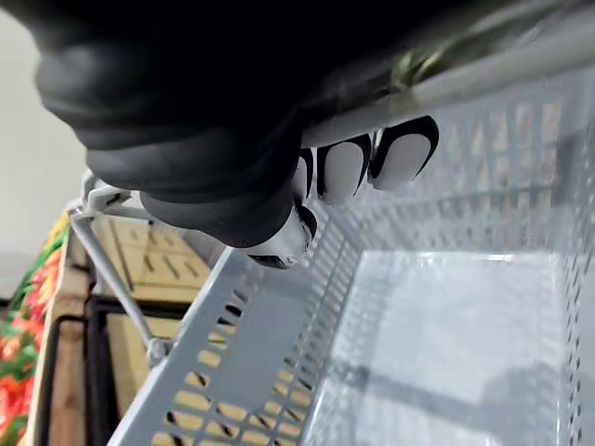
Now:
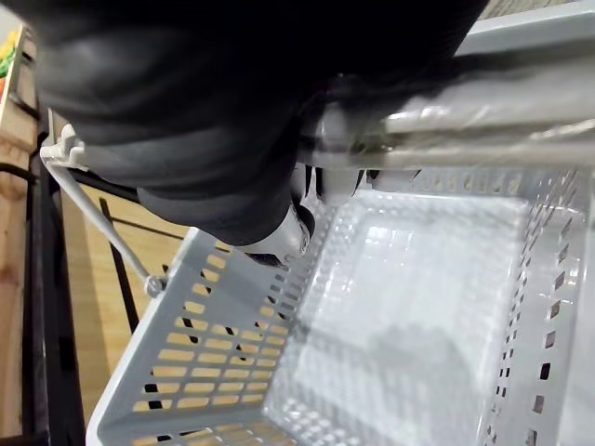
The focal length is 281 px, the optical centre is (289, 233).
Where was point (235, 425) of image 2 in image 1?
out of view
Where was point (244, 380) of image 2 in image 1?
out of view
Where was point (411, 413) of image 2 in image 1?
out of view
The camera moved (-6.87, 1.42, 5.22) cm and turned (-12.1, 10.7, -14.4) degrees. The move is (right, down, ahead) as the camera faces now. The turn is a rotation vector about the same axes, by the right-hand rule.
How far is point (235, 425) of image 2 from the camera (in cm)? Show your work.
In image 1: out of view, so can't triangulate
Depth ≈ 29.6 cm
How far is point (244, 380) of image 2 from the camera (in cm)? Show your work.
In image 1: out of view, so can't triangulate
Depth ≈ 32.0 cm
